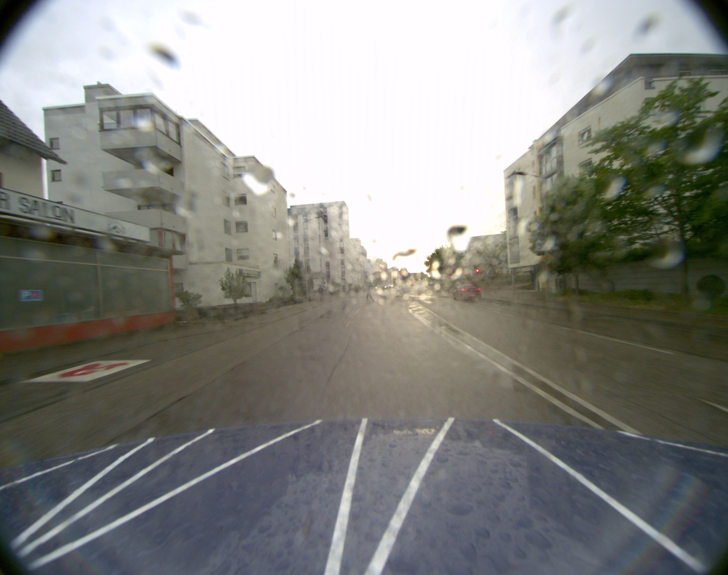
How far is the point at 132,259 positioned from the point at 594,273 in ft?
84.7

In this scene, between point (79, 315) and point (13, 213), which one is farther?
point (79, 315)

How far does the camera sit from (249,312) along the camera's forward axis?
1381 cm

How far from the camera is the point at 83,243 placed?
7.93m

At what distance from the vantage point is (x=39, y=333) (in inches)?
281

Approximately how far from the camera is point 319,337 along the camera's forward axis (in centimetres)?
861

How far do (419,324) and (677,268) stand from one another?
13507 mm

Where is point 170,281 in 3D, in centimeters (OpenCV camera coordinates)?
(-893, -41, 1172)

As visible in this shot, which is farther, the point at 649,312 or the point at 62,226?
the point at 649,312

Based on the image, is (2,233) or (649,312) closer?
(2,233)

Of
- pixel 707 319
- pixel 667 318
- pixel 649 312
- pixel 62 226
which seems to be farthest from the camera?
pixel 649 312

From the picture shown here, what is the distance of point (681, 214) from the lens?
10.9 metres

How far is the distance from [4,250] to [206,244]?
51.4ft

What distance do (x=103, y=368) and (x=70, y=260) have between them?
491 cm

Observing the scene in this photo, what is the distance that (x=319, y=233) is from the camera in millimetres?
57281

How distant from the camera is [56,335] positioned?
750 centimetres

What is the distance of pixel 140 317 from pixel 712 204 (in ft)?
68.0

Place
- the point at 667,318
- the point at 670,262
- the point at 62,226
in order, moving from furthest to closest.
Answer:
the point at 670,262 > the point at 667,318 > the point at 62,226

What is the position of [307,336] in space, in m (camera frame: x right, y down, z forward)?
(-2.01, 1.59, 8.84)

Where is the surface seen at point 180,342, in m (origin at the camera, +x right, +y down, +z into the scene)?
(-5.97, 1.67, 8.26)

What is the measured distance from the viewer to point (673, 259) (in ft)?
37.5

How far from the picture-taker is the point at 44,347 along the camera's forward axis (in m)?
7.21

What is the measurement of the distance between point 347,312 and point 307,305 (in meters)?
7.05
